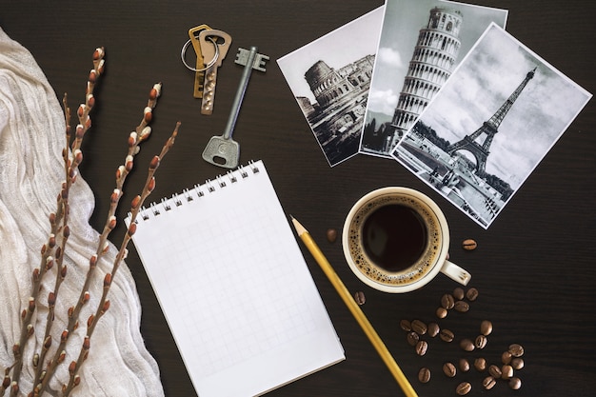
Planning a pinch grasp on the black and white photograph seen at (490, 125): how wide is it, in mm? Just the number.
85
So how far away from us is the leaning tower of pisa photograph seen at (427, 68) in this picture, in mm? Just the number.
562
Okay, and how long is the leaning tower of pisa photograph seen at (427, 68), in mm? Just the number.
110
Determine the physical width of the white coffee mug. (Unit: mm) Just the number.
73
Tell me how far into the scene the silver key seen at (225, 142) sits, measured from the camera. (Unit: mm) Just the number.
560
